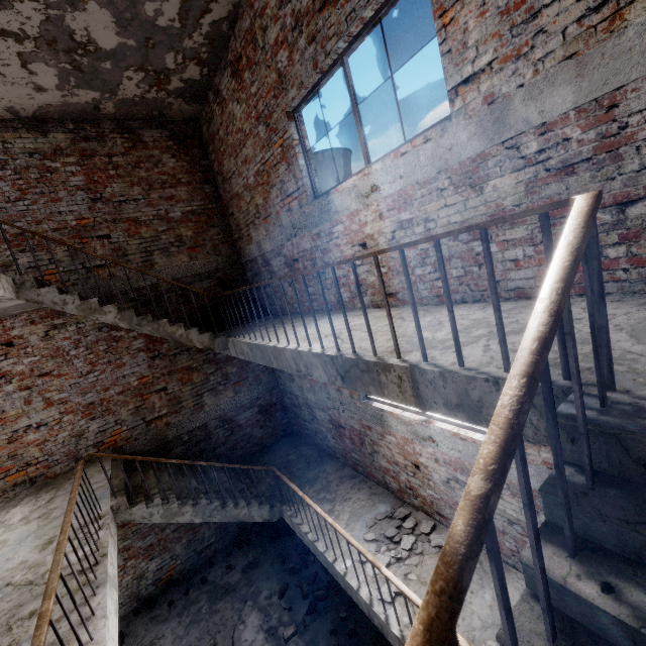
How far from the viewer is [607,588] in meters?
0.98

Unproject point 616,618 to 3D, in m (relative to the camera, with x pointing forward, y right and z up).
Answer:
(0.91, 0.83, -0.83)

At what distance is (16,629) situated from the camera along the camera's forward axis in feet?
10.3

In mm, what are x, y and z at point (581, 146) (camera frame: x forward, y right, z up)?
(2336, 1872, 1274)

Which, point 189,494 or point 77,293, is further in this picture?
point 189,494

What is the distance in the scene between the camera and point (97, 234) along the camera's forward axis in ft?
22.0

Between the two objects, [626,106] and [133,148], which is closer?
[626,106]

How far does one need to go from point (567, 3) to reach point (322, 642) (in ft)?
27.7

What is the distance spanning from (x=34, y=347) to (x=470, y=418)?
7692 mm

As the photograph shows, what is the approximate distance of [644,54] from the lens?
6.48 feet

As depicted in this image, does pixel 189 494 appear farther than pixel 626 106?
Yes

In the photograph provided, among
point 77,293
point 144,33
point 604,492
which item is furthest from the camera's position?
point 144,33

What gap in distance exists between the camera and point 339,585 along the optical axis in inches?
251

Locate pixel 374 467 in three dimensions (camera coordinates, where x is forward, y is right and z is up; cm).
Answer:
(612, 99, -274)

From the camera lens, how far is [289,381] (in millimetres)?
8227

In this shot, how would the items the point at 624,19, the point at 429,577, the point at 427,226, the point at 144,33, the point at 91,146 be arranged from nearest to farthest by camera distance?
the point at 624,19, the point at 427,226, the point at 429,577, the point at 144,33, the point at 91,146

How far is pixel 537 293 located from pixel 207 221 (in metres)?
7.26

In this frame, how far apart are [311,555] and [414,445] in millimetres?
4354

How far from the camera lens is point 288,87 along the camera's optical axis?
4.73m

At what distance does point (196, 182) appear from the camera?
7770 mm

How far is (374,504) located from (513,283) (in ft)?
15.2

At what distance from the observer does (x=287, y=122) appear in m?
5.01

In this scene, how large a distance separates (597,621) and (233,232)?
8.41 metres
